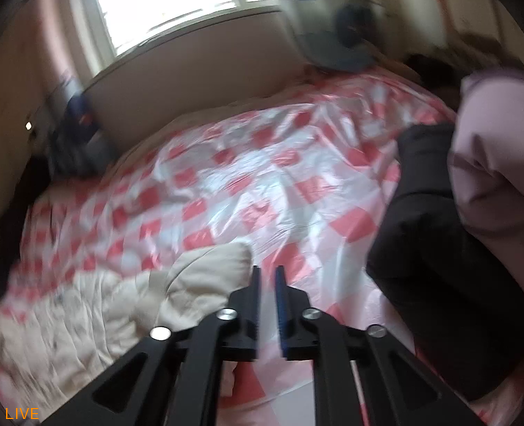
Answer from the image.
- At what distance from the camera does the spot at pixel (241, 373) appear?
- Looking through the camera, the spot at pixel (241, 373) is about 19.2 cm away.
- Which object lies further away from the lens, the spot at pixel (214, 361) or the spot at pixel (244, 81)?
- From the camera's viewpoint, the farther of the spot at pixel (214, 361) and the spot at pixel (244, 81) is the spot at pixel (244, 81).
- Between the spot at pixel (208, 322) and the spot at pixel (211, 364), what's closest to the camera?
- Looking at the spot at pixel (208, 322) and the spot at pixel (211, 364), the camera sits closer to the spot at pixel (211, 364).
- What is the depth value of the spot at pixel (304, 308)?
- Along the camera's viewing axis, the spot at pixel (304, 308) is 8.3 cm out.
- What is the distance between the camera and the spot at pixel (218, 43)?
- The camera depth at the spot at pixel (218, 43) is 62.2 cm.
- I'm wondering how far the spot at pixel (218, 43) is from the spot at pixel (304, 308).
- The real-world distance between the spot at pixel (304, 308) and the spot at pixel (218, 43) is approximately 90.1 cm.
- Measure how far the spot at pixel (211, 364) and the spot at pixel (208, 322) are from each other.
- In the real scene, the spot at pixel (211, 364) and the spot at pixel (208, 322) are separated by 2.1 cm, point to point.
